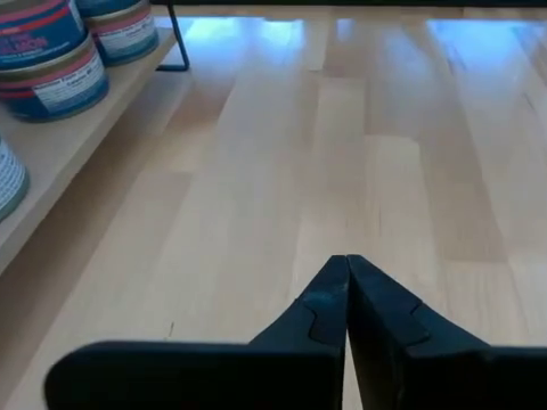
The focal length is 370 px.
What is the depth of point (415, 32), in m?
0.438
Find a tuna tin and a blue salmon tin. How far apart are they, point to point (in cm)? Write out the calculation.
Tuna tin: at (47, 91), depth ≈ 25.3 cm
Blue salmon tin: at (10, 34), depth ≈ 22.7 cm
Difference across the image ≈ 2.7 cm
Depth difference = 25.3 − 22.7 = 2.6 cm
Straight-line distance = √(difference across the image² + depth difference²) = √(2.7² + 2.6²) = 3.7 cm
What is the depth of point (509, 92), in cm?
34.7
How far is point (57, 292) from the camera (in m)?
0.226
